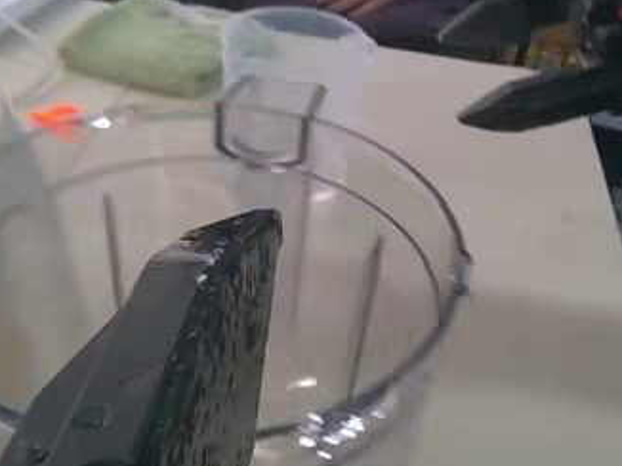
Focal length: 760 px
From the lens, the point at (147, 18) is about sixty-seven centimetres away.
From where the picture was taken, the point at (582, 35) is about thirty-five centimetres away.
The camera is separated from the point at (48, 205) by twenty-three centimetres.
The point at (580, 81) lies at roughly thirty-four centimetres from the camera.
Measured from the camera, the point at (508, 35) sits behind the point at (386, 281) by fifteen centimetres.
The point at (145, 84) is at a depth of sixty-two centimetres.
